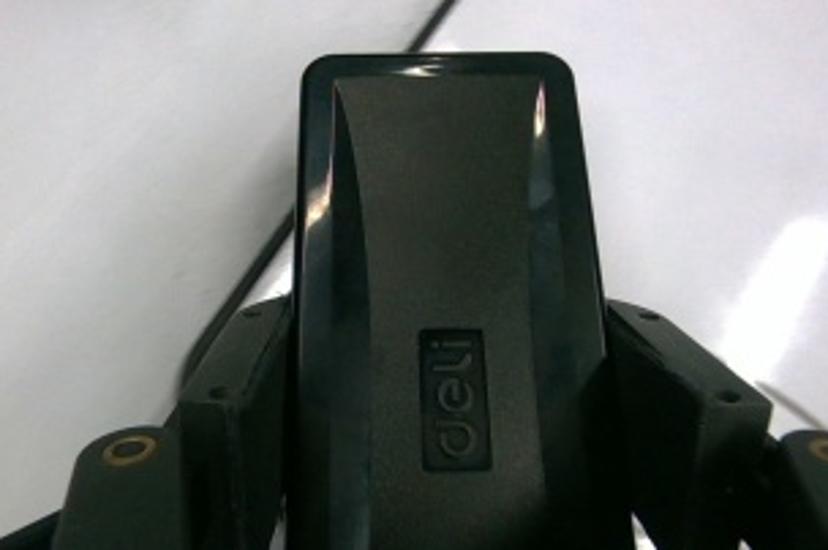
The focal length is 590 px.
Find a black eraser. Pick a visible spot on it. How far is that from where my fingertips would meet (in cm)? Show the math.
Where the fingertips would meet: at (442, 344), depth ≈ 11.4 cm
Black eraser: at (450, 333), depth ≈ 7.9 cm
Forward = object depth - fingertip depth = 7.9 - 11.4 = -3.5 cm
Right of the fingertips ≈ -0.2 cm
Down from the fingertips ≈ -0.4 cm
Total distance = √(forward² + right² + down²) = √((-3.5)² + (-0.2)² + (-0.4)²) = 3.5 cm
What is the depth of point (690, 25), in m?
0.144
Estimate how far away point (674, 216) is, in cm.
12.9
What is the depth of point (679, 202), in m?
0.130
